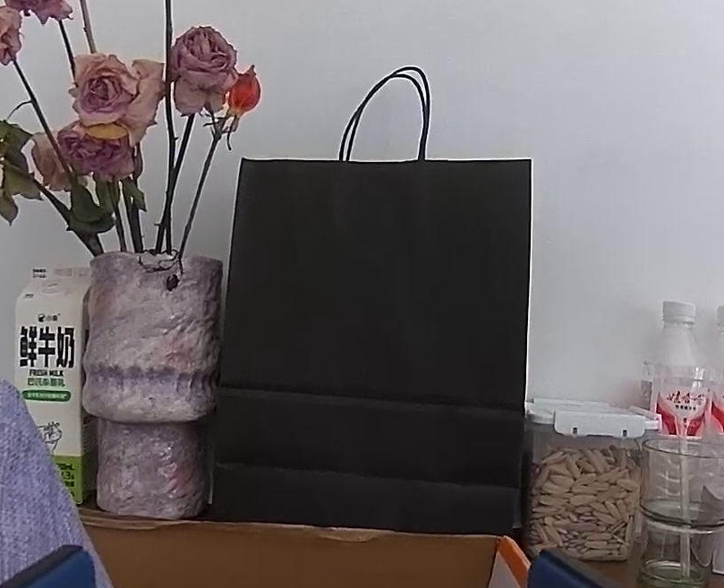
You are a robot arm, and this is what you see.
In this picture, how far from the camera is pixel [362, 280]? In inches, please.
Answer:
The range from the camera to pixel [362, 280] is 21.5 inches.
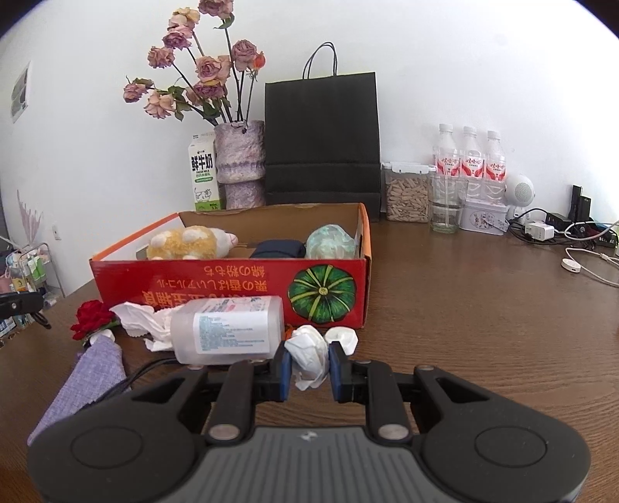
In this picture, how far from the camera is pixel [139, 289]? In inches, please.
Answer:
The range from the camera to pixel [139, 289] is 11.0 inches.
